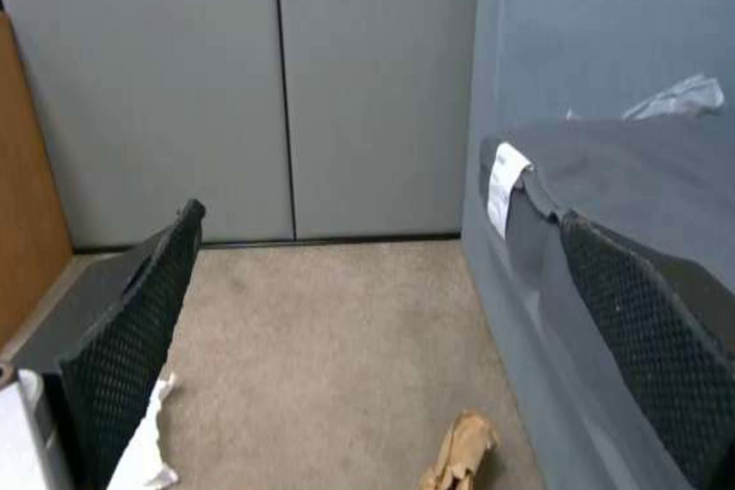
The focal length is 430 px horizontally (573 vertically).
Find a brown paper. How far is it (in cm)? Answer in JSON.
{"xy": [470, 438], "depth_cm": 52.2}
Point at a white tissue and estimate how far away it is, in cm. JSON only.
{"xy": [141, 473], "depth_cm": 56.4}
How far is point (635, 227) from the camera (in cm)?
39.2
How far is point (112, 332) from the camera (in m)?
0.080
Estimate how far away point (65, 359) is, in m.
0.071
